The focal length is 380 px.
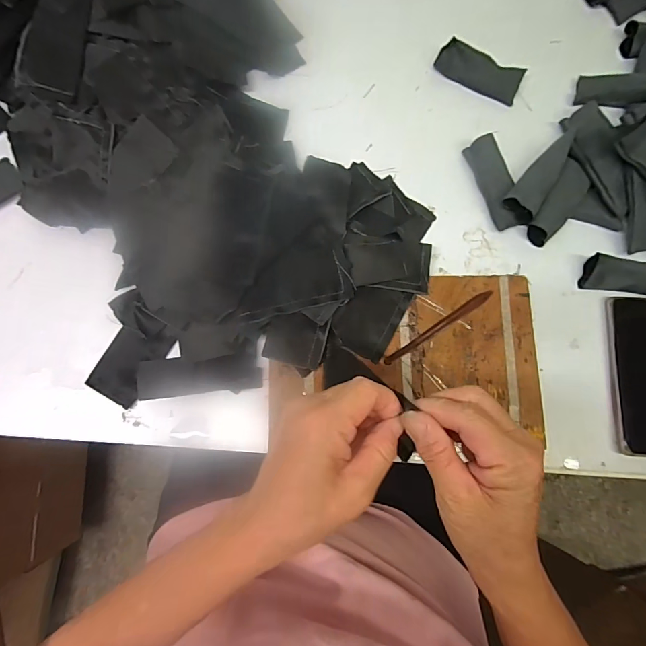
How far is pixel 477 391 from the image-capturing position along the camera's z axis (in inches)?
9.25

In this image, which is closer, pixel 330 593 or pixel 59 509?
pixel 330 593

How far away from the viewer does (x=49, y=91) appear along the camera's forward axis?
399 mm

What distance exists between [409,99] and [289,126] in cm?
14.9

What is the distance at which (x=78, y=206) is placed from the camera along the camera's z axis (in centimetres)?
40.7

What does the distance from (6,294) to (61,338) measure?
79 millimetres

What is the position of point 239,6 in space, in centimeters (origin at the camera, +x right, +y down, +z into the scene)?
(-9.5, -36.3, 43.7)

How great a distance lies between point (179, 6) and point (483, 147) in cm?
36.4

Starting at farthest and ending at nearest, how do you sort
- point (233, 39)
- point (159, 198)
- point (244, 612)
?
point (233, 39) > point (159, 198) > point (244, 612)

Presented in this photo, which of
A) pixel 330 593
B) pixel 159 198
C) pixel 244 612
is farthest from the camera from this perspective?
pixel 159 198

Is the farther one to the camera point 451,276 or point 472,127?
point 472,127

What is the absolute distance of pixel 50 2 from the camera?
1.321ft

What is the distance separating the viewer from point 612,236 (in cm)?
42.5

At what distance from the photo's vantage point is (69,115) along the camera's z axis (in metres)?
0.39

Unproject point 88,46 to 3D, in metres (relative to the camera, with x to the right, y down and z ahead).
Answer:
(-0.249, -0.294, 0.405)

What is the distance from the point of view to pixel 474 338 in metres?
0.39

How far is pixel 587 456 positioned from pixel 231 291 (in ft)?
1.29

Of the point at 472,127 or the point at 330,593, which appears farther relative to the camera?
the point at 472,127

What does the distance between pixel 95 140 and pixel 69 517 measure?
841 mm

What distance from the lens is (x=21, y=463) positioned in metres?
0.71

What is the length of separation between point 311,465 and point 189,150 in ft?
1.20

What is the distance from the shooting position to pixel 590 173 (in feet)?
1.36

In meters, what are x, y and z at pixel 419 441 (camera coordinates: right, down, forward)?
(0.057, 0.070, 0.225)
